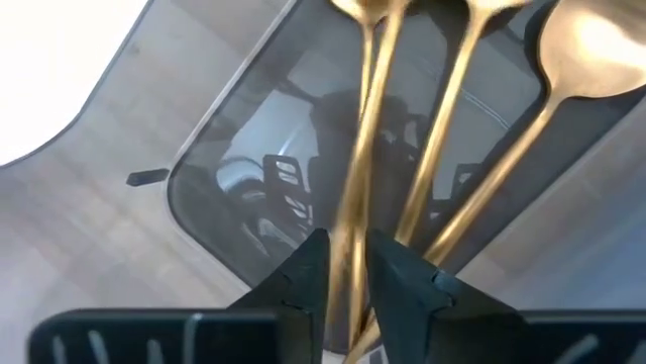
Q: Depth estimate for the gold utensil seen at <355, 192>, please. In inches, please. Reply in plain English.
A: From the lens, the gold utensil seen at <355, 192> is about 5.0 in away.
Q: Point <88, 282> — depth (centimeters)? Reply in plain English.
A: The distance from the camera to point <88, 282> is 16.1 cm.
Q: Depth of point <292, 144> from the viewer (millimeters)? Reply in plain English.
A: Seen from the camera, point <292, 144> lies at a depth of 132 mm.
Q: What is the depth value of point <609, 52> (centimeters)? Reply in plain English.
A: Point <609, 52> appears at a camera distance of 10.1 cm.
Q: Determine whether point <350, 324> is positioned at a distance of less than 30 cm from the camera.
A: yes
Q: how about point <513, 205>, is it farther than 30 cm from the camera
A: no
